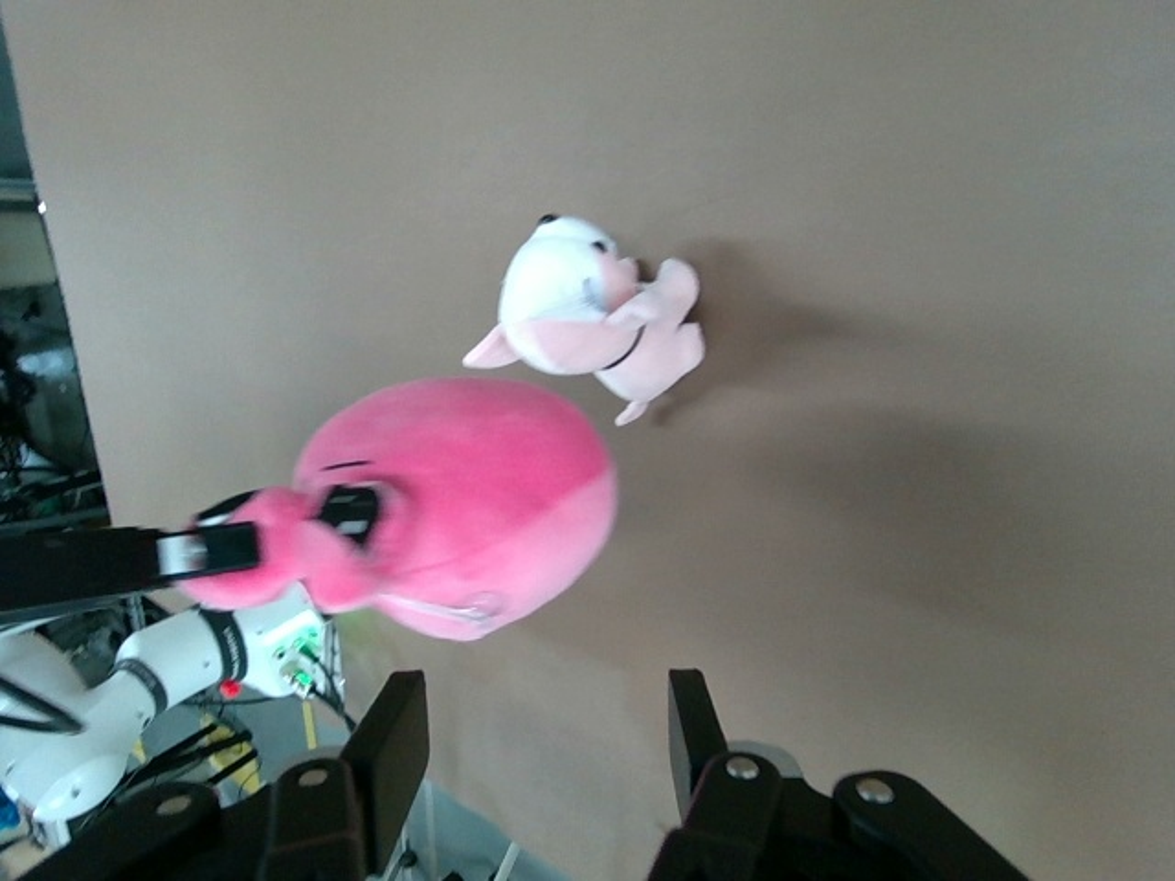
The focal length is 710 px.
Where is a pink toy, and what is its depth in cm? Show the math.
Position in the image: (450, 503)
Edges: (390, 616), (422, 381)
Size in pixels = √((422 - 390)² + (616 - 381)²) = 237 px
Actual size ≈ 11.4 cm
Depth = focal length · actual size / size in pixels = 710 · 11.4 / 237 = 34.2 cm
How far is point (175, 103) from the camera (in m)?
0.989
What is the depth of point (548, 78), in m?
0.635
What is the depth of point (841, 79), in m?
0.500
